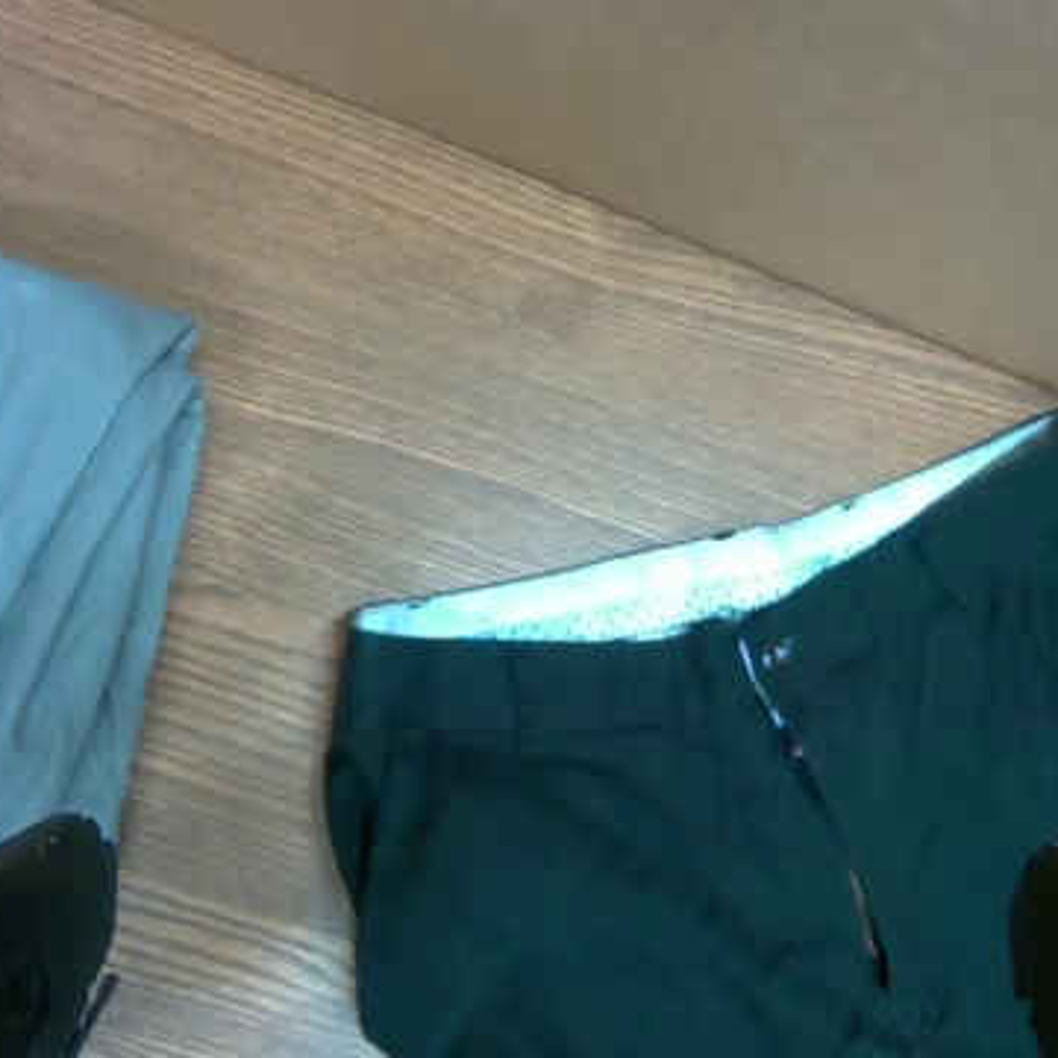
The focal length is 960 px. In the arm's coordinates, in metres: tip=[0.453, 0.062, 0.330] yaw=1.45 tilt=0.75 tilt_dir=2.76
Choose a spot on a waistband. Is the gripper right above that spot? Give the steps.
Waistband: at (780, 598)
Going straight down, the gripper lands at: (388, 807)
Offset right in the picture ≈ 0.186 m
Offset up in the picture ≈ 0.100 m
Picture right, in the arm's axes = (cos(yaw), sin(yaw)) = (cos(1.45), sin(1.45)) = (0.121, 0.993)
Picture up, in the arm's axes = (-sin(yaw), cos(yaw)) = (-0.993, 0.121)
Move = offset right * picture right + offset up * picture up = 0.186 * (0.121, 0.993) + 0.100 * (-0.993, 0.121) = (-0.077, 0.197) m
Target = tip + move = (0.453, 0.062) + (-0.077, 0.197) = (0.376, 0.259) m
Distance to move = sqrt((-0.077)^2 + 0.197^2) = 0.212 m
Lined up (within 0.02 m)? 0.212 >= 0.02, so no
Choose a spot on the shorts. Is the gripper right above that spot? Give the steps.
Shorts: at (715, 759)
Going straight down, the gripper lands at: (388, 807)
Offset right in the picture ≈ 0.151 m
Offset up in the picture ≈ 0.021 m
Picture right, in the arm's axes = (cos(yaw), sin(yaw)) = (cos(1.45), sin(1.45)) = (0.121, 0.993)
Picture up, in the arm's axes = (-sin(yaw), cos(yaw)) = (-0.993, 0.121)
Move = offset right * picture right + offset up * picture up = 0.151 * (0.121, 0.993) + 0.021 * (-0.993, 0.121) = (-0.003, 0.152) m
Target = tip + move = (0.453, 0.062) + (-0.003, 0.152) = (0.450, 0.214) m
Distance to move = sqrt((-0.003)^2 + 0.152^2) = 0.152 m
Lined up (within 0.02 m)? 0.152 >= 0.02, so no
